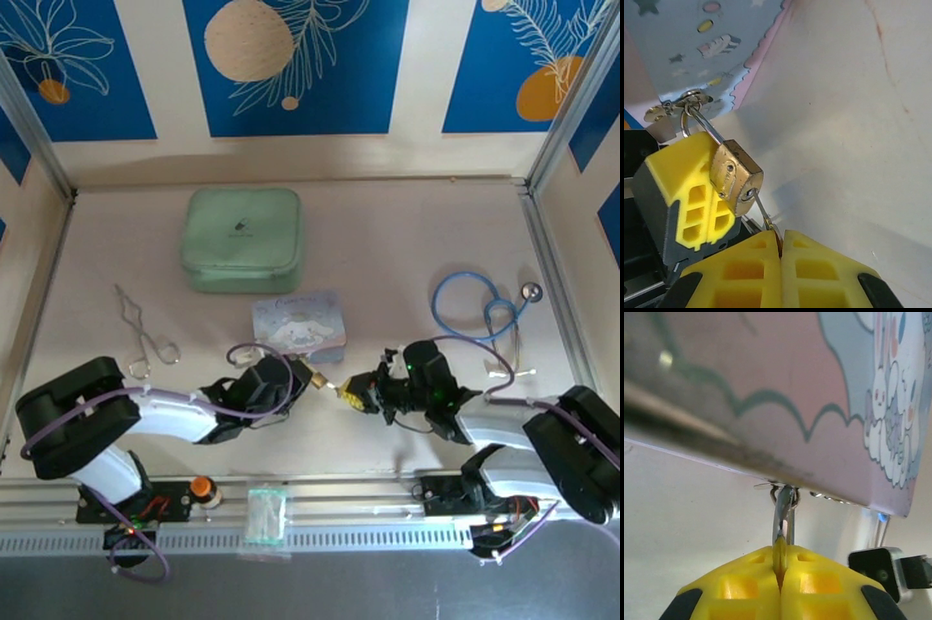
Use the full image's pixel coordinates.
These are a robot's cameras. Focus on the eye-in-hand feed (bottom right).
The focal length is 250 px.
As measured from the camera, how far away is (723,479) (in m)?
0.122

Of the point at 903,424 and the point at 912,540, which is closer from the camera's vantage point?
the point at 903,424

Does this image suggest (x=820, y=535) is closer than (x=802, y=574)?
No

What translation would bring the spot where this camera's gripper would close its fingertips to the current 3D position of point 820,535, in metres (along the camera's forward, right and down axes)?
(0.141, 0.038, 0.030)

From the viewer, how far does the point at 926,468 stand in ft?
2.099

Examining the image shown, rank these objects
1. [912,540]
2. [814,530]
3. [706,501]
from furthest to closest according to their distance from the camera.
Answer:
1. [912,540]
2. [814,530]
3. [706,501]

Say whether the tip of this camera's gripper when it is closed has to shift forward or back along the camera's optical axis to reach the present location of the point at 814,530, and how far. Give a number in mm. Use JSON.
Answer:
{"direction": "forward", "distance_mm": 129}

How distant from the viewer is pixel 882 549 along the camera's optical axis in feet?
0.664

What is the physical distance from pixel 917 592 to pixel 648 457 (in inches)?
8.17

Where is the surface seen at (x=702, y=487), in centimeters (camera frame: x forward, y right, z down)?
(11.1, -3.4, 0.9)

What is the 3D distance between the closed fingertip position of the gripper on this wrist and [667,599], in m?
0.053

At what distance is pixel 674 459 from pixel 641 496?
1.8cm

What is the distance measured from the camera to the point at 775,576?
69 millimetres

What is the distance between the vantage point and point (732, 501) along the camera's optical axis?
0.422ft

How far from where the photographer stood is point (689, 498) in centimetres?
10.7

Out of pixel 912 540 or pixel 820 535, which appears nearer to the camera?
pixel 820 535

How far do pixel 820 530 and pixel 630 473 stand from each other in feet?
0.596

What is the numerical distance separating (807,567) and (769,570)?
0.011 meters

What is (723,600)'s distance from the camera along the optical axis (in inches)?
2.30

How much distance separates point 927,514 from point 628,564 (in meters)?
0.664

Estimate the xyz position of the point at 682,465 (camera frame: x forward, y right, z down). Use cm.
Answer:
(10.2, -3.8, 0.0)

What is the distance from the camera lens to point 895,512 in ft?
0.332

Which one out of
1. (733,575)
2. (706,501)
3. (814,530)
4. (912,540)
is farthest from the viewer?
(912,540)

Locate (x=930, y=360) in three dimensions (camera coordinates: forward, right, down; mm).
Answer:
(116, 71, -49)

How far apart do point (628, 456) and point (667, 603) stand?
2.57 inches

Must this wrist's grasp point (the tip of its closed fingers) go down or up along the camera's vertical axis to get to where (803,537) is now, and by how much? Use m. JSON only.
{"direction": "down", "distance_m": 0.023}

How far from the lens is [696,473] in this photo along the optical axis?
0.353 ft
